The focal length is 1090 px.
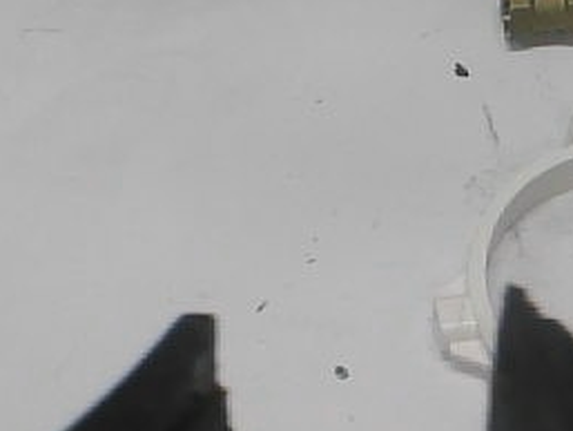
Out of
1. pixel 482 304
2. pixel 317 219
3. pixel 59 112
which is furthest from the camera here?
pixel 59 112

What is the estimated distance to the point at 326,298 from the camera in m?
0.386

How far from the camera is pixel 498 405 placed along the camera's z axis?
0.119 meters

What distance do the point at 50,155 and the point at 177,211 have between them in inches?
2.29

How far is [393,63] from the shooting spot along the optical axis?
446 mm

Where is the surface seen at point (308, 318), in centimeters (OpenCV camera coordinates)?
(0.8, 3.5, 38.2)

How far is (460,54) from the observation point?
446mm

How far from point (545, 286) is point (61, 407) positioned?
0.168m

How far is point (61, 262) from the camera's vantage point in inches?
15.84

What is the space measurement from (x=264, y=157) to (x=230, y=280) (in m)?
0.056

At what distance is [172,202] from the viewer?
16.31 inches

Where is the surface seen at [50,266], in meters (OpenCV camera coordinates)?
(-0.084, 0.018, 0.402)

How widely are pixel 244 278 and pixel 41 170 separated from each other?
94mm

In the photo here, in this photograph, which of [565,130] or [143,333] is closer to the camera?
[143,333]

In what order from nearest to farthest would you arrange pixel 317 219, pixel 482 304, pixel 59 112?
pixel 482 304, pixel 317 219, pixel 59 112

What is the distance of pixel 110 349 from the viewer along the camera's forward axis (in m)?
0.381

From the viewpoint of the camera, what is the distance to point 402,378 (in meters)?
0.366

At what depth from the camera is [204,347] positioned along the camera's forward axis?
11.4cm

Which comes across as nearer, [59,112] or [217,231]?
[217,231]

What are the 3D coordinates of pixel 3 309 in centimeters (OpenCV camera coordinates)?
(-9.8, 3.2, 39.3)

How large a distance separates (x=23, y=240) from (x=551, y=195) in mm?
195

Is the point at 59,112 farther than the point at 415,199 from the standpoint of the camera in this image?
Yes

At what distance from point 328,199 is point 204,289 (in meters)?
0.058
